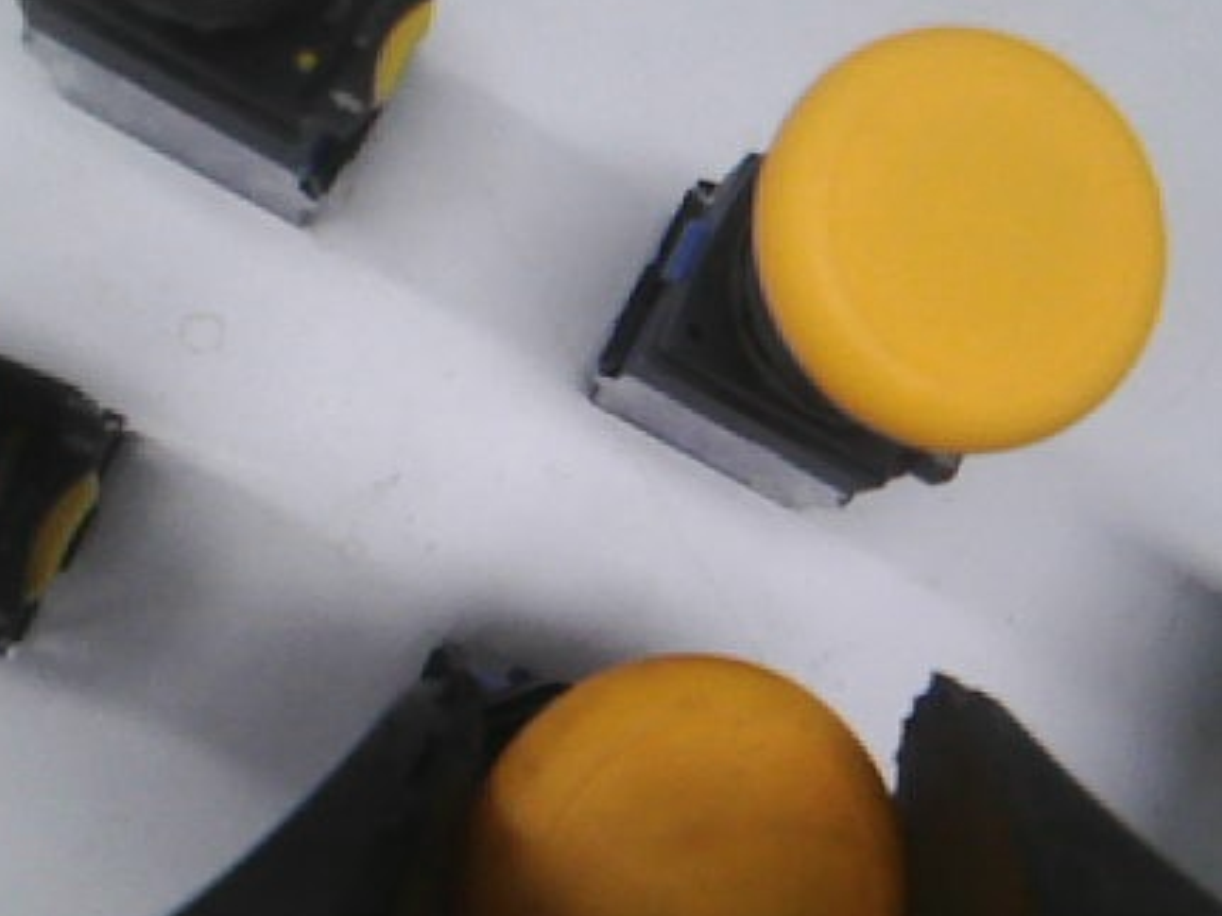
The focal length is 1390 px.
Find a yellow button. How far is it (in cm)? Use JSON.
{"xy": [959, 222], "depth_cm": 12.2}
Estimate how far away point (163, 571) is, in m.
0.17
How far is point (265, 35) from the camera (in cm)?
14.5
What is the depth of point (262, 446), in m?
0.18
